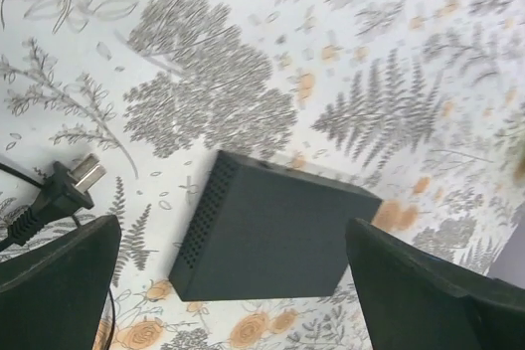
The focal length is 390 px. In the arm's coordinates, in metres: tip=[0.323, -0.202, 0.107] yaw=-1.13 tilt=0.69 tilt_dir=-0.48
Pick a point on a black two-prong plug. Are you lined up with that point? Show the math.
Black two-prong plug: pixel (74, 187)
Where the gripper would land if it went straight down: (140, 147)
Gap right in the picture ≈ -0.041 m
Gap up in the picture ≈ -0.008 m
Picture right, in the arm's axes = (cos(yaw), sin(yaw)) = (cos(-1.13), sin(-1.13)) = (0.427, -0.904)
Picture up, in the arm's axes = (-sin(yaw), cos(yaw)) = (0.904, 0.427)
Move = gap right × picture right + gap up × picture up = -0.041 × (0.427, -0.904) + (-0.008) × (0.904, 0.427) = (-0.025, 0.034) m
Target = tip + move = (0.323, -0.202) + (-0.025, 0.034) = (0.298, -0.168) m
Length of the move = √((-0.025)² + 0.034²) = 0.042 m
Lined up (within 0.02 m)? 0.042 ≥ 0.02, so no
